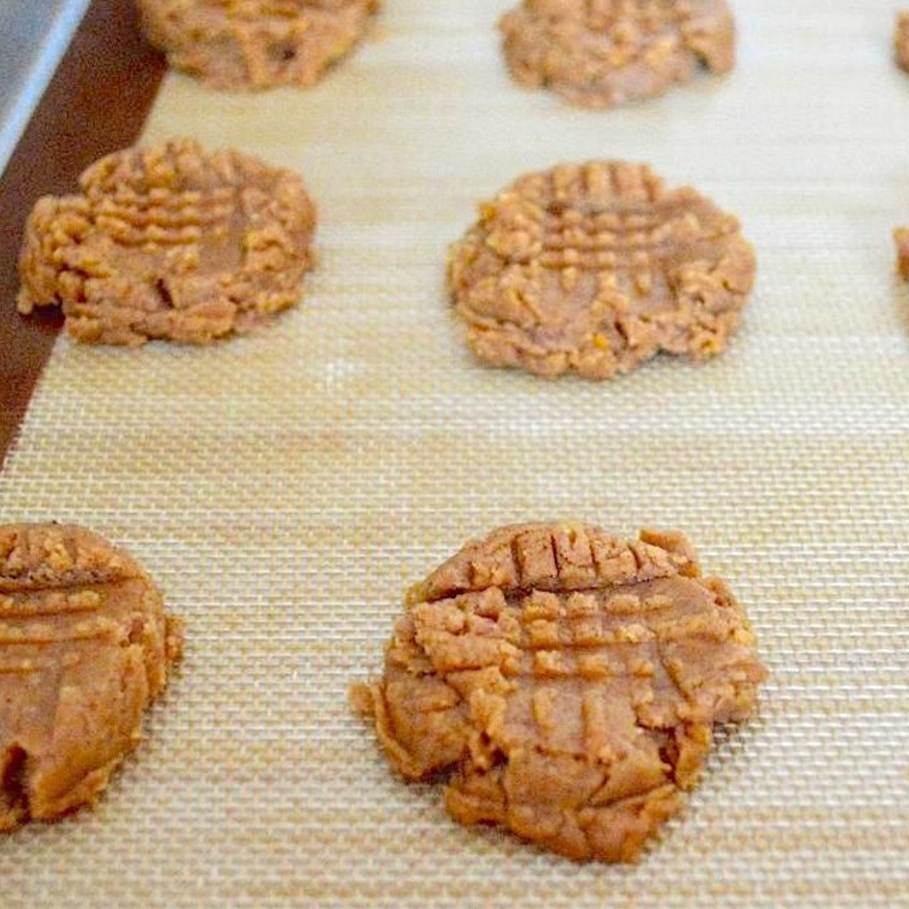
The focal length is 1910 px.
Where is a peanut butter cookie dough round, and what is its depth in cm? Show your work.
Position in the image: (565, 682)
Opposite edges: (366, 715), (752, 654)
Size in pixels = √((752 − 366)² + (715 − 654)²) = 391 px
Actual size ≈ 6.0 cm
Depth = focal length × actual size / size in pixels = 1910 × 6.0 / 391 = 29.3 cm
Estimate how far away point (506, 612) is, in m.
0.30
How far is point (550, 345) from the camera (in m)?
0.35
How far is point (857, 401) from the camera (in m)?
0.35
